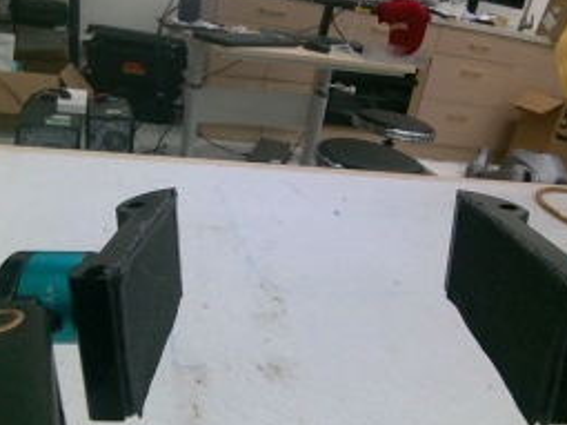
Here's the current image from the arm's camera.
(1) The spot at (121, 38) is how far from the camera?
Solution: 2.438m
(2) I'd like the distance from the camera to the spot at (43, 161).
Solution: 0.392m
(3) Estimate the camera's range to the spot at (12, 214).
Solution: 0.306m
